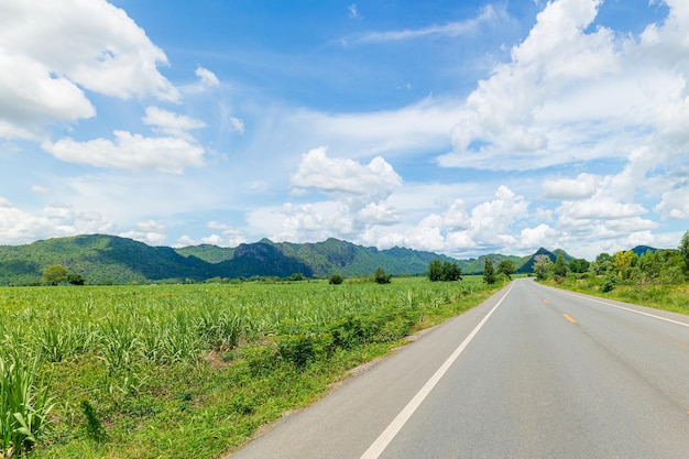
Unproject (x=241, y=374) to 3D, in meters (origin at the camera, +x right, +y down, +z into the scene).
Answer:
(-2.16, 3.06, 7.69)

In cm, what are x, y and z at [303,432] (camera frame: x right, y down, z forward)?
(-51, 251, 454)

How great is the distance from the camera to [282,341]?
8.77 m

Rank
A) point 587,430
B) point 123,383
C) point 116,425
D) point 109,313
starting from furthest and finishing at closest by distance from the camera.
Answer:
point 109,313 > point 123,383 > point 116,425 > point 587,430

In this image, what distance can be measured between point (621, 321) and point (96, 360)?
17.1 meters

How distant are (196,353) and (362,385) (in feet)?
16.4

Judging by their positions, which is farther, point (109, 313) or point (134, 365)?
point (109, 313)

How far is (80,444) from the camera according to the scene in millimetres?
4812

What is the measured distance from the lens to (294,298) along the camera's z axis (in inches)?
909

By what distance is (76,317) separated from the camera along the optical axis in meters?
13.2

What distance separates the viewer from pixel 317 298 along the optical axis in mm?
22531

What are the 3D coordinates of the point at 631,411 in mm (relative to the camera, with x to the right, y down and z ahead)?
(3691, 2338, 4707)

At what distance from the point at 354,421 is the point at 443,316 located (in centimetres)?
1547

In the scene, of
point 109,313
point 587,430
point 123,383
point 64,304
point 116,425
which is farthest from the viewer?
point 64,304

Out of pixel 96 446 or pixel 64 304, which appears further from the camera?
pixel 64 304

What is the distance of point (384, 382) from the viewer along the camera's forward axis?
6691 millimetres

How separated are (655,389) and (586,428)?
7.65 feet

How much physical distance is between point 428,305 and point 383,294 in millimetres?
3941

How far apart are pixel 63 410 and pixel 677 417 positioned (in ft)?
28.0

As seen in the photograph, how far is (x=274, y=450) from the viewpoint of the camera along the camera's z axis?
4.09 meters

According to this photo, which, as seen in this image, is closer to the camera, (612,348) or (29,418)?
(29,418)

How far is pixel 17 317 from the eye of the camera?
46.0 ft

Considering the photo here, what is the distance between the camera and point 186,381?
304 inches
